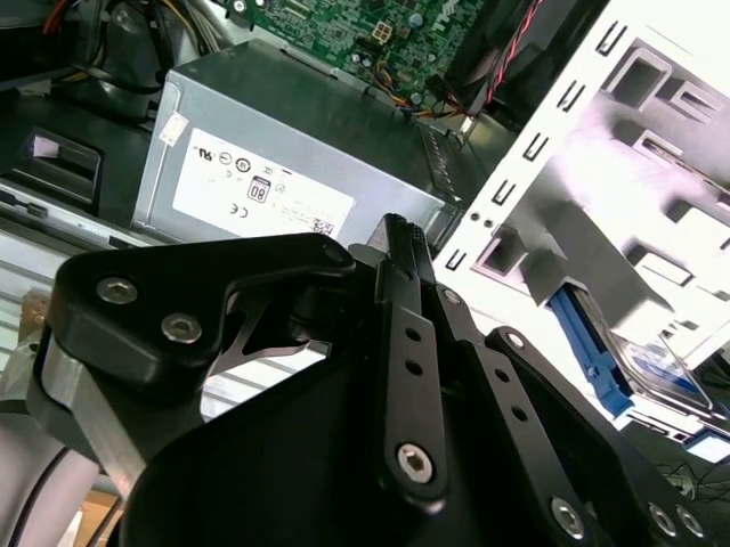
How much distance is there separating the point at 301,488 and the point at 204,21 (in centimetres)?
32.9

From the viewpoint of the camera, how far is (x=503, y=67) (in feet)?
0.56

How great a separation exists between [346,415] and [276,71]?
239mm

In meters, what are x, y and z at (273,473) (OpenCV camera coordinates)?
(-0.013, 0.028, 0.062)

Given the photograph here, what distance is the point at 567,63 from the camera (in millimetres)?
163

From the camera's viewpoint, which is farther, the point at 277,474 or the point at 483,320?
the point at 483,320

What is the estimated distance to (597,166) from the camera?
35.1 cm

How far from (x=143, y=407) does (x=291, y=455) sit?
0.083 ft

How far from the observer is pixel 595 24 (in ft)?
0.51

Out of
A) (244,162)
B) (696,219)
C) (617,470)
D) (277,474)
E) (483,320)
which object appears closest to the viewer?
(277,474)

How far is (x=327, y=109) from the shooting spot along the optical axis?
0.24 m

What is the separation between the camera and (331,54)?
0.30 metres

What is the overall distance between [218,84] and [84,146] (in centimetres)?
6.9

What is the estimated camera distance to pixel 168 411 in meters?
0.07

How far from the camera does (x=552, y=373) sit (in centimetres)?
11.0

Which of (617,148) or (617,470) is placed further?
(617,148)

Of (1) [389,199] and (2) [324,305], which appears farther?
(1) [389,199]

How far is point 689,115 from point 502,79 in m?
0.21

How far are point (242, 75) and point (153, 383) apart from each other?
0.19 meters

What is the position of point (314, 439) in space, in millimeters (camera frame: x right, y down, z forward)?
(-8, 26, 70)

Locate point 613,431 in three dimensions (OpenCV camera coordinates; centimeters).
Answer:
(5.2, 3.4, 9.4)

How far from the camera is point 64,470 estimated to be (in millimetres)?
393

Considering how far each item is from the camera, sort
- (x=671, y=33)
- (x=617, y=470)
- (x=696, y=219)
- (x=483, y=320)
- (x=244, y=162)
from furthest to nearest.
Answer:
1. (x=483, y=320)
2. (x=696, y=219)
3. (x=671, y=33)
4. (x=244, y=162)
5. (x=617, y=470)
